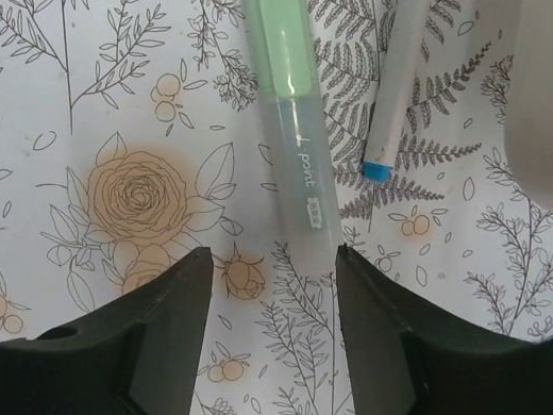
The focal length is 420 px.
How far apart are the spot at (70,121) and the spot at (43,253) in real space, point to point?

0.057 m

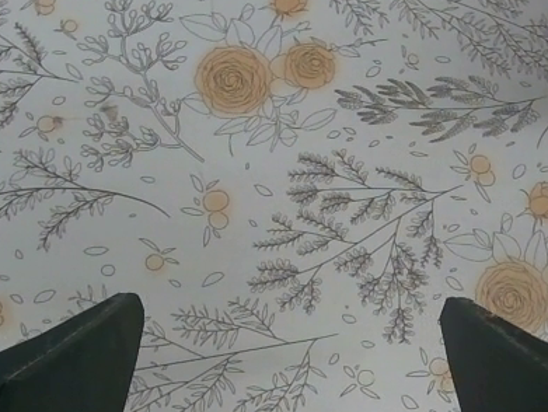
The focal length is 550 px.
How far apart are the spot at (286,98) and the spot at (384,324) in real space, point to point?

0.126 m

